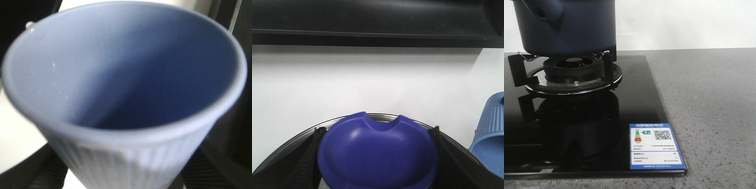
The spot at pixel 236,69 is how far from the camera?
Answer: around 2.4 inches
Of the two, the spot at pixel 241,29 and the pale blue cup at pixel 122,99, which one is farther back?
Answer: the spot at pixel 241,29
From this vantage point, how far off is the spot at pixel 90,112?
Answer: around 5.1 inches
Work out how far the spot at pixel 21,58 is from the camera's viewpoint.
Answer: around 2.9 inches
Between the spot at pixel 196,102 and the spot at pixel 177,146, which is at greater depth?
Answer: the spot at pixel 196,102
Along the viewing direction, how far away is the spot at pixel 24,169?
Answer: around 2.9 inches
